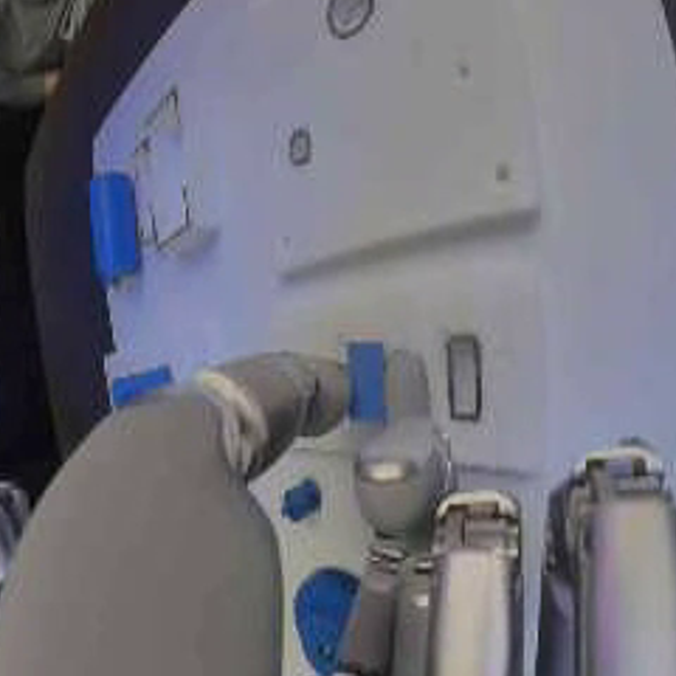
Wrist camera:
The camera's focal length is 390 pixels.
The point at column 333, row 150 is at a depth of 15 centimetres.
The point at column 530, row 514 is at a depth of 12 centimetres.
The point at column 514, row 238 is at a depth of 12 centimetres.
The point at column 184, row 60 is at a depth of 21 centimetres.
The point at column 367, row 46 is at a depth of 14 centimetres.
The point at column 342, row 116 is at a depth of 15 centimetres.
